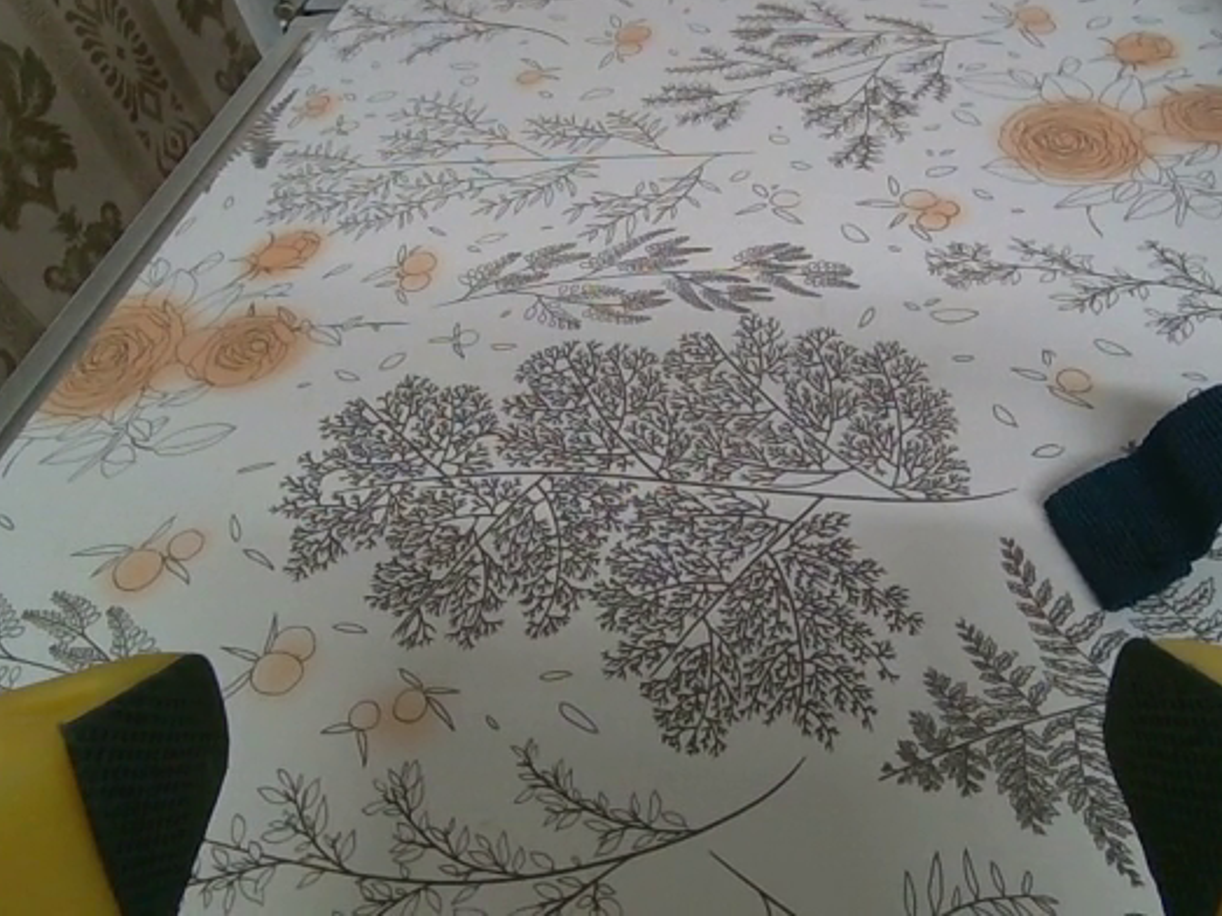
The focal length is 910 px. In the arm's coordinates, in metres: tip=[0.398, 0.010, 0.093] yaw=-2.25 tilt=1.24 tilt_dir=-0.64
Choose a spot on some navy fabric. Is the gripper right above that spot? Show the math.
Navy fabric: pixel (1143, 517)
Going straight down, the gripper lands at: (714, 892)
Error right in the image: about 0.086 m
Error up in the image: about 0.058 m
Image right, in the arm's axes = (cos(yaw), sin(yaw)) = (cos(-2.25), sin(-2.25)) = (-0.628, -0.778)
Image up, in the arm's axes = (-sin(yaw), cos(yaw)) = (0.778, -0.628)
Move = error right * image right + error up * image up = 0.086 * (-0.628, -0.778) + 0.058 * (0.778, -0.628) = (-0.009, -0.103) m
Goal = tip + move = (0.398, 0.010) + (-0.009, -0.103) = (0.389, -0.093) m
Length of the move = sqrt((-0.009)^2 + (-0.103)^2) = 0.103 m
Lined up (within 0.02 m)? 0.103 >= 0.02, so no
